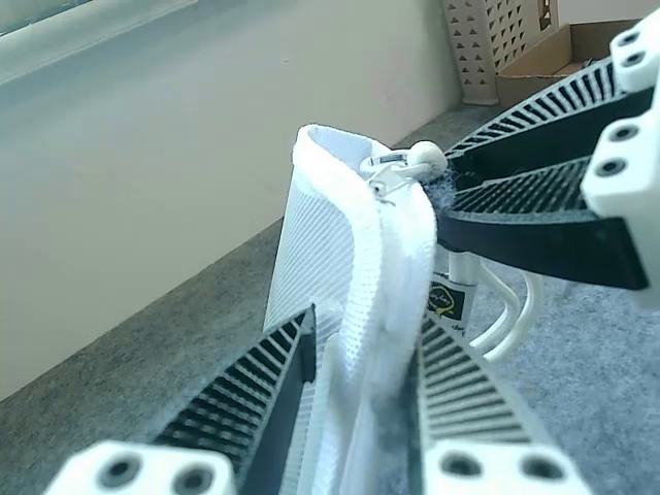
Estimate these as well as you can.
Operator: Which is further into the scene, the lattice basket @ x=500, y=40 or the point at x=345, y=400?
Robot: The lattice basket @ x=500, y=40
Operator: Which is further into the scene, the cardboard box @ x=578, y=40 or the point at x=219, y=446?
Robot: The cardboard box @ x=578, y=40
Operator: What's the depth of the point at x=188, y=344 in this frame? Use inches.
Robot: ~16.1 inches
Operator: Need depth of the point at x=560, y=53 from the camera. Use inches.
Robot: ~23.9 inches
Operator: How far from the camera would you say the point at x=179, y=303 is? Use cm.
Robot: ~47.4 centimeters
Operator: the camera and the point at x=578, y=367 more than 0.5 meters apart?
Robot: No
